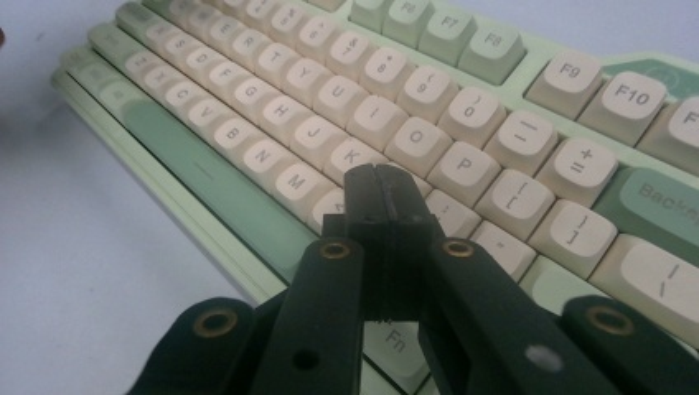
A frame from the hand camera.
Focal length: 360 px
Q1. How far back from the lens is the surface at <432, 148>?
A1. about 4.7 inches

Q2. I'd like the distance from the camera to the long green space bar near <205, 183>.
A2. about 5.4 inches

Q3. Which is the far one, the surface at <389, 305> or the surface at <419, 102>?
A3. the surface at <419, 102>

Q4. Estimate depth: the surface at <503, 61>.
A4. about 5.0 inches

Q5. How much farther from the camera is the surface at <292, 83> than the surface at <698, 117>?
A5. about 1.8 inches

Q6. Compute the depth of the surface at <497, 35> in camera coordinates.
A6. about 5.0 inches

